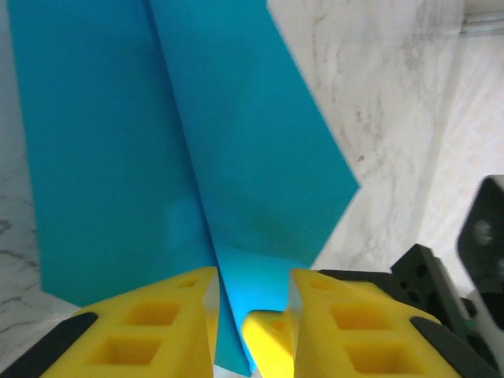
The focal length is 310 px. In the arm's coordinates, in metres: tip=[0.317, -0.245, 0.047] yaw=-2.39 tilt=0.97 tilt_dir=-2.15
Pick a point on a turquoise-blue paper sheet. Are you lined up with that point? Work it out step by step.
Turquoise-blue paper sheet: at (184, 153)
Going straight down, the gripper lands at: (180, 251)
Gap right in the picture ≈ 0.006 m
Gap up in the picture ≈ 0.036 m
Picture right, in the arm's axes = (cos(yaw), sin(yaw)) = (cos(-2.39), sin(-2.39)) = (-0.731, -0.683)
Picture up, in the arm's axes = (-sin(yaw), cos(yaw)) = (0.683, -0.731)
Move = gap right × picture right + gap up × picture up = 0.006 × (-0.731, -0.683) + 0.036 × (0.683, -0.731) = (0.020, -0.030) m
New position = tip + move = (0.317, -0.245) + (0.020, -0.030) = (0.337, -0.275) m
Distance to move = √(0.020² + (-0.030)²) = 0.036 m
Lined up (within 0.02 m)? 0.036 ≥ 0.02, so no
